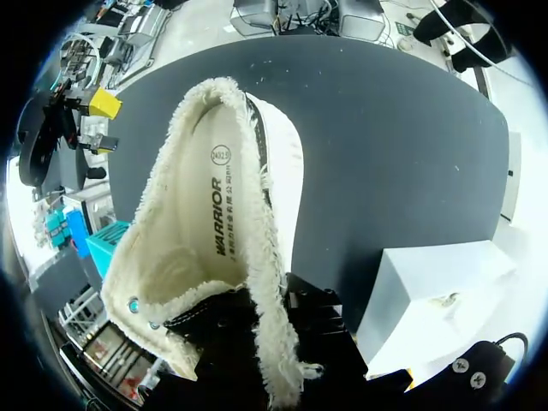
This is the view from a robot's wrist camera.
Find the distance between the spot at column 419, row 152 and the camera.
9 in
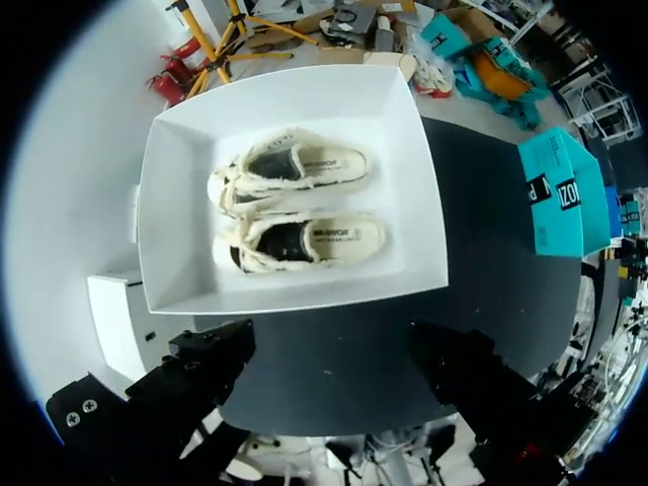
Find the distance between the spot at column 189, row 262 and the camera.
13 in
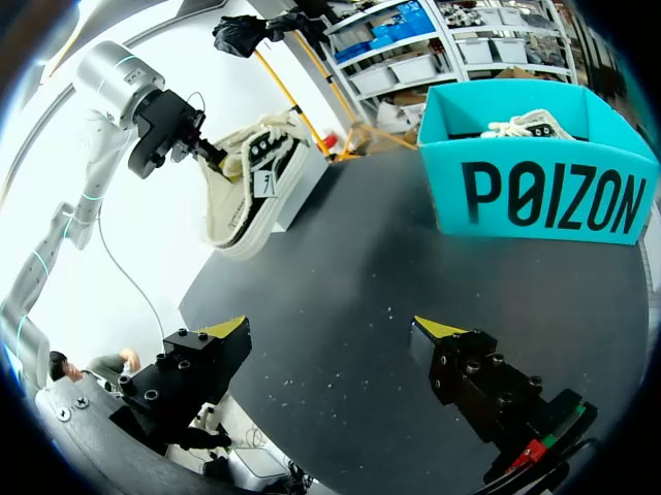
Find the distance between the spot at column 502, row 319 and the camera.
7 in
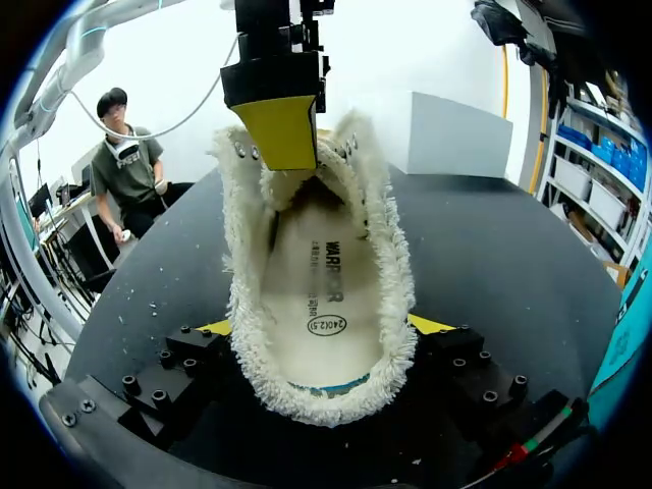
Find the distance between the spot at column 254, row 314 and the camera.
3 in
